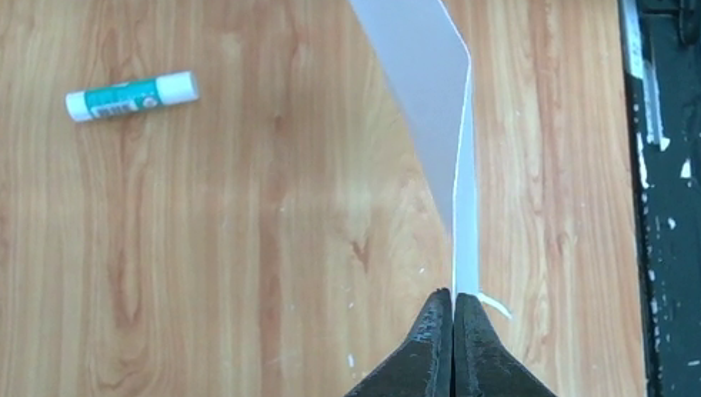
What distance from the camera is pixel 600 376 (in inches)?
16.27

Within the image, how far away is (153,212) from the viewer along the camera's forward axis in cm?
45.2

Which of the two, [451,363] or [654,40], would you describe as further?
[654,40]

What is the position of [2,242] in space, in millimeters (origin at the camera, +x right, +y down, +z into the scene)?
(-228, 30, 454)

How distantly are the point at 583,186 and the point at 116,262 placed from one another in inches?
13.09

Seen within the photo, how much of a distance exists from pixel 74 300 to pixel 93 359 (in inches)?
1.62

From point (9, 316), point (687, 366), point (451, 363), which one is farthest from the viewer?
point (9, 316)

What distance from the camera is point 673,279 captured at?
0.423 m

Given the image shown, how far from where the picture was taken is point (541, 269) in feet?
1.412

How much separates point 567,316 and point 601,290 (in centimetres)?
3.2

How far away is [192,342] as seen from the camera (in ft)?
1.425

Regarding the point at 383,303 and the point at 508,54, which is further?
the point at 508,54

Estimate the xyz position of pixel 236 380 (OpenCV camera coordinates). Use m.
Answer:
(-0.075, 0.123, 0.428)

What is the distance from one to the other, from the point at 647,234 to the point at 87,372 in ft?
1.316

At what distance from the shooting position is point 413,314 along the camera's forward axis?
0.430 meters

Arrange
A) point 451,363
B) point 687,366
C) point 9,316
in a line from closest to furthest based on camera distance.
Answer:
point 451,363, point 687,366, point 9,316

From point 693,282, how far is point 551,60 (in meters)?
0.199

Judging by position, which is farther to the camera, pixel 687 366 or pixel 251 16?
pixel 251 16

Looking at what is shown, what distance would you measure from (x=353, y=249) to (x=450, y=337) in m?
0.331

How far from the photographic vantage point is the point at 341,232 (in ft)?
1.454

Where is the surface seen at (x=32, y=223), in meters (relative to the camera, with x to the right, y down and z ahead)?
(-0.210, 0.018, 0.455)

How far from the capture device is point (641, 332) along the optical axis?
417 mm

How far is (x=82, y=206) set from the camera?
45.6 cm
